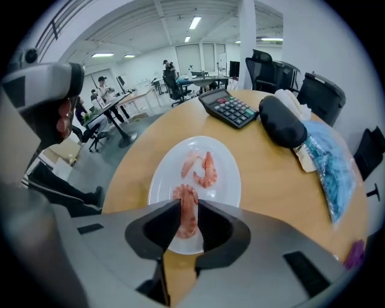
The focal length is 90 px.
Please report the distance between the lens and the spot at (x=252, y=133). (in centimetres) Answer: 18.0 centimetres
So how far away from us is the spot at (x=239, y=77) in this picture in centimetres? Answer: 148.0 centimetres
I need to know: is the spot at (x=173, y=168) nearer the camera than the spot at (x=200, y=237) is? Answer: no
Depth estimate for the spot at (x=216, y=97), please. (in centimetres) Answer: 23.6 centimetres
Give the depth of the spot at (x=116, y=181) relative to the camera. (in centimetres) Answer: 15.4 centimetres
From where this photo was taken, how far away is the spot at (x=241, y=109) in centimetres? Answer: 20.9 centimetres
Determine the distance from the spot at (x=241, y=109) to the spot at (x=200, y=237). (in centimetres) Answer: 28.3 centimetres
